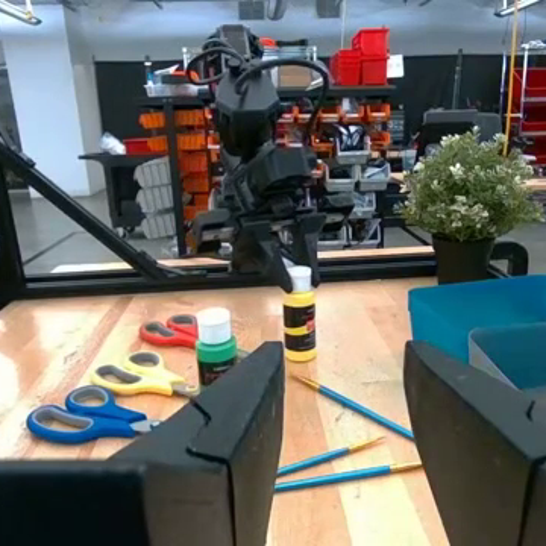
If the photo were cut vertically halfway between the bottle at pixel [301, 298] and the yellow plastic-handled scissors at pixel [143, 376], would the bottle at pixel [301, 298] be on the left or right piece?
Answer:
right
Moving the yellow plastic-handled scissors at pixel [143, 376] away from the photo's centre by pulling: which side is the puller on, left or right?
Answer:
left
To keep a tool well away from the cap at pixel [213, 317], on which side of the bottle at pixel [301, 298] should it wait, right or left in the image?
Answer:
right
